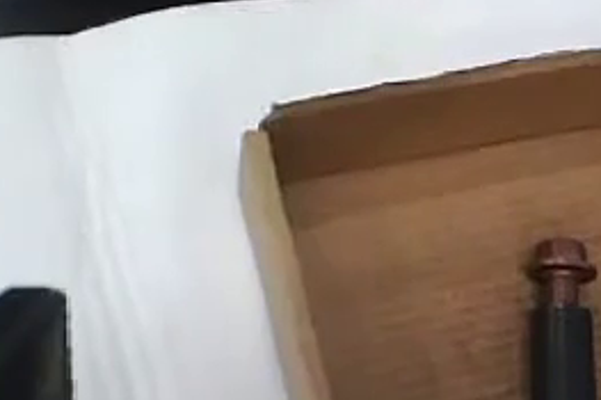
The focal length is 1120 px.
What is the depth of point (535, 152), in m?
0.361
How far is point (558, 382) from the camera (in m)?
0.309
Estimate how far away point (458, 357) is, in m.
0.321
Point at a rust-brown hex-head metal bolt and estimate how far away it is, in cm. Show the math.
Location: (561, 334)
Opposite edges: (531, 376), (595, 376)
Size in pixels = 595 - 531 = 64 px
True size ~ 1.8 cm
Depth = focal length * true size / size in pixels = 1120 * 1.8 / 64 = 31.5 cm
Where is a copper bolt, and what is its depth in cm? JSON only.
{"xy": [561, 270], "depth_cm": 32.7}
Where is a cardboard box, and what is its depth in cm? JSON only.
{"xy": [398, 202], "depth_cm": 34.1}
